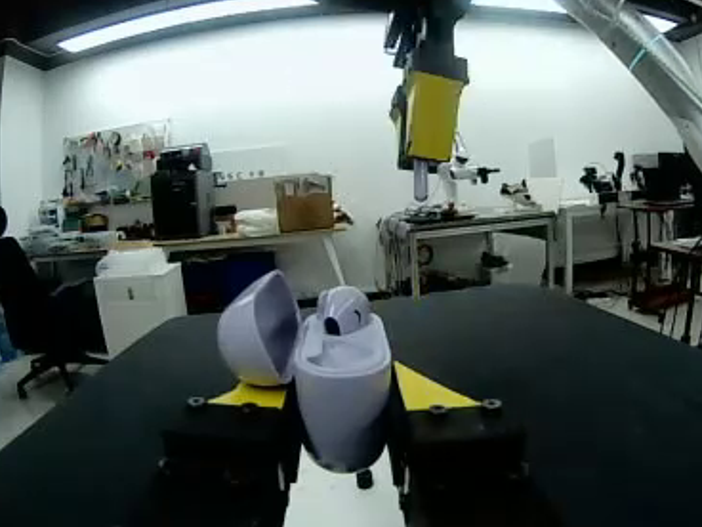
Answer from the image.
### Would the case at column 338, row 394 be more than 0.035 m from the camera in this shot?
yes

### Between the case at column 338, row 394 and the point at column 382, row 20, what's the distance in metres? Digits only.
3.52

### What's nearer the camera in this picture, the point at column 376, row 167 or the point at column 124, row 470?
point at column 124, row 470

